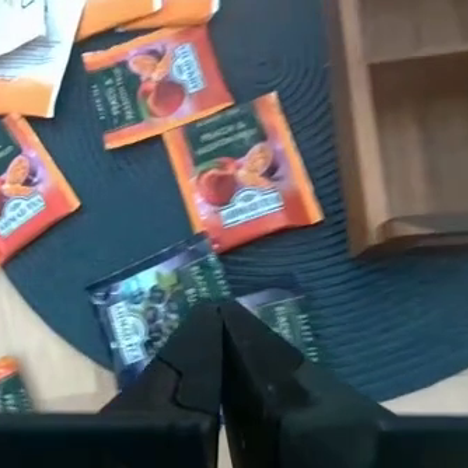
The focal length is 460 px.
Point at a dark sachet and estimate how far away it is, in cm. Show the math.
Position in the image: (149, 304)
Edges: (107, 336), (225, 277)
Apparent span = sqrt((225 - 107)**2 + (336 - 277)**2) = 132 px
True span ~ 7.0 cm
Distance from the camera = focal length * true span / apparent span = 460 * 7.0 / 132 = 24.4 cm
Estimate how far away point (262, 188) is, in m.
0.241
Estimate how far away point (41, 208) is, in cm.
26.6
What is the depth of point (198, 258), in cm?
24.2
